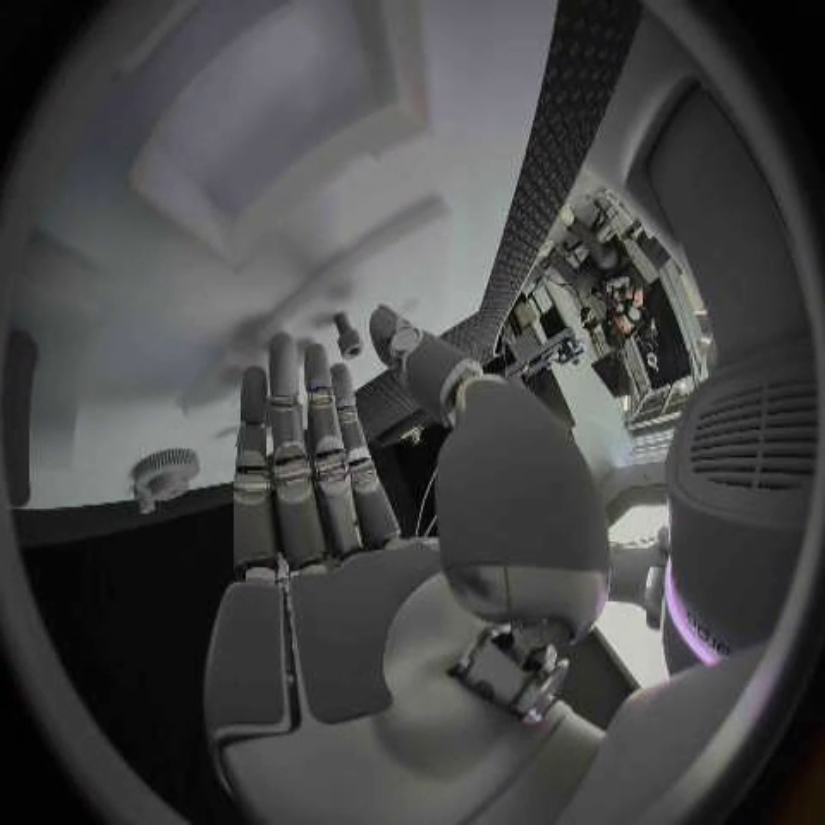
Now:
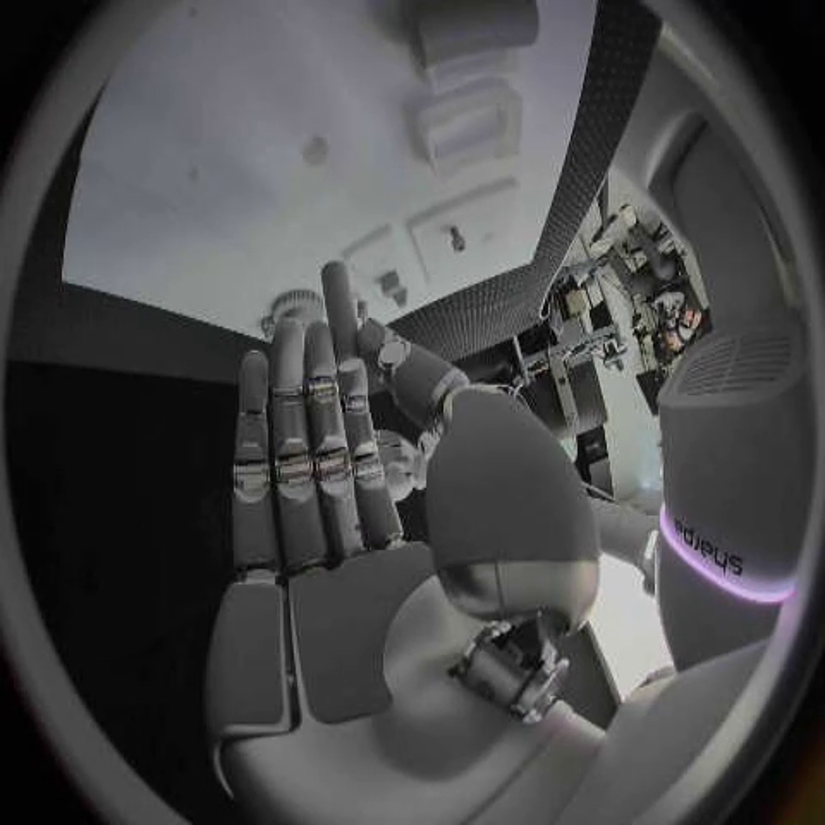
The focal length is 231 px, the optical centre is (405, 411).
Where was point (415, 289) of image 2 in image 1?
hidden
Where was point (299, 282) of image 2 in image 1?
[158, 442]
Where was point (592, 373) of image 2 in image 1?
[551, 381]
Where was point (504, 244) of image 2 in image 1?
[440, 303]
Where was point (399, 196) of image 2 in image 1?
[226, 302]
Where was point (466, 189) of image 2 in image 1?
[352, 245]
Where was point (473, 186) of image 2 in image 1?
[364, 235]
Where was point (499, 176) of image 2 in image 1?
[412, 202]
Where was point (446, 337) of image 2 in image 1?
[388, 407]
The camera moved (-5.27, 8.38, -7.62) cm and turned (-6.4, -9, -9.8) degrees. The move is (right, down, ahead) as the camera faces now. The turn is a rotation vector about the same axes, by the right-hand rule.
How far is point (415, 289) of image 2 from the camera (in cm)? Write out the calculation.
In image 1: hidden, so can't triangulate
Depth ≈ 30.5 cm
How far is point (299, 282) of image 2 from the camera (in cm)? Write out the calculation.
In image 1: (158, 442)
Lens distortion: too large to triangulate
Depth ≈ 21.6 cm
